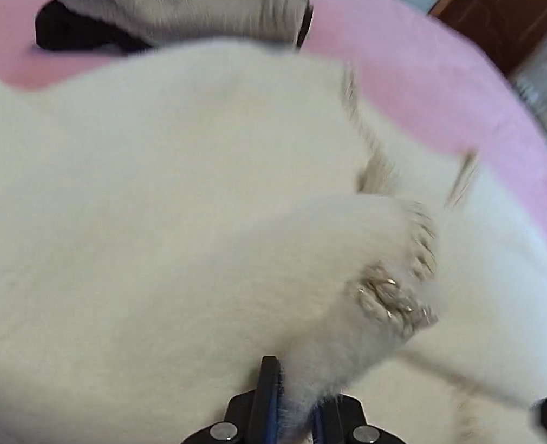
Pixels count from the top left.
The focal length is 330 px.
pixel 163,110 distance from lens (mm): 187
pixel 487,41 distance from lens (mm): 2060
pixel 283,384 distance from lens (mm): 102
pixel 297,347 distance from lens (mm): 119
pixel 488,222 distance from lens (mm): 265
pixel 532,230 distance from lens (mm): 313
pixel 139,406 range from camera (mm): 102
